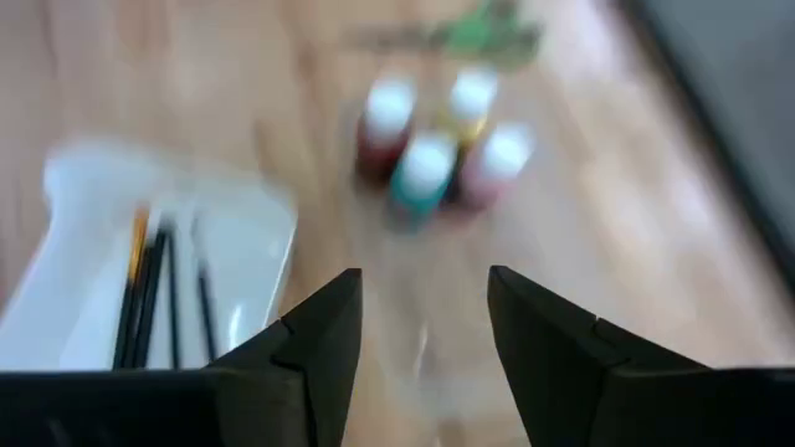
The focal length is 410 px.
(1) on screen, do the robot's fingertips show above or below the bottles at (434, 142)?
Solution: below
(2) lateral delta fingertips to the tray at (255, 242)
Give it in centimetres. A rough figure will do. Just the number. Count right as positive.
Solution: -12
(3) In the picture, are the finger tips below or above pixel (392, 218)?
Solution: below
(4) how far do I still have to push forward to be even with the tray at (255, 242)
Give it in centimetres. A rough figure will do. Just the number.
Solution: 18
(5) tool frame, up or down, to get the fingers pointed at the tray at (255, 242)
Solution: down
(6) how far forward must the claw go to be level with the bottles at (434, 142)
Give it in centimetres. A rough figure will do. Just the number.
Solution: 14
